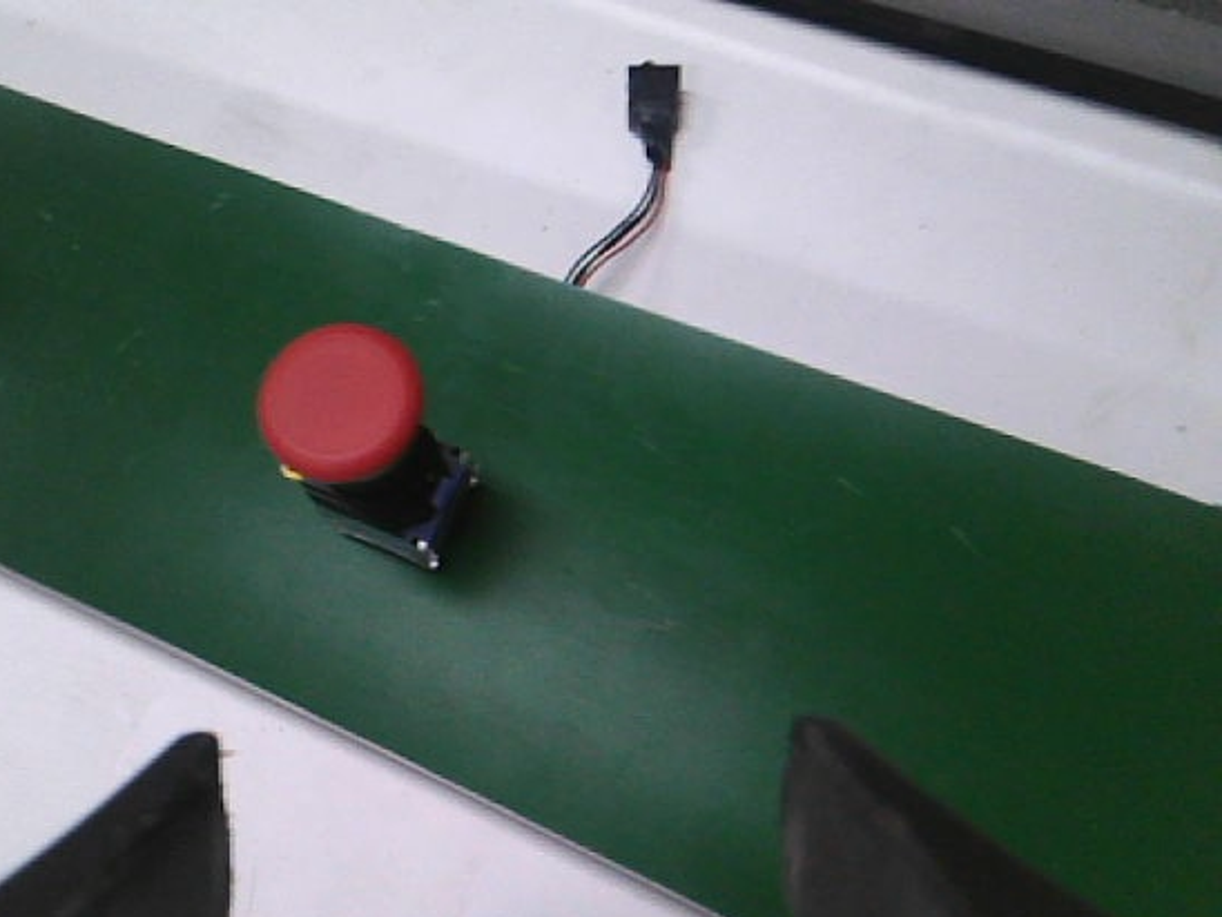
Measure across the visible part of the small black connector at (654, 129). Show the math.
Actual size: about 4.0 cm
Endpoints: (654, 63), (654, 166)
Size in pixels = 166 - 63 = 103 px
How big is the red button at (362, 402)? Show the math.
Actual size: about 3.5 cm
Endpoints: (259, 402), (422, 402)
Size in pixels = 422 - 259 = 163 px
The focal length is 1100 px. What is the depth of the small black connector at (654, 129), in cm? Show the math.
Depth = focal length * actual size / size in pixels = 1100 * 4.0 / 103 = 42.7 cm
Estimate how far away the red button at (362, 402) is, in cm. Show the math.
Depth = focal length * actual size / size in pixels = 1100 * 3.5 / 163 = 23.6 cm
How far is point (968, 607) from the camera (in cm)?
28.5
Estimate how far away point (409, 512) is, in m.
0.272
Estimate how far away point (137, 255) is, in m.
0.351
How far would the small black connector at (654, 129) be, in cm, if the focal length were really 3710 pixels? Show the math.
Depth = focal length * actual size / size in pixels = 3710 * 4.0 / 103 = 144.1 cm
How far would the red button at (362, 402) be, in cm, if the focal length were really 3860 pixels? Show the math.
Depth = focal length * actual size / size in pixels = 3860 * 3.5 / 163 = 82.9 cm
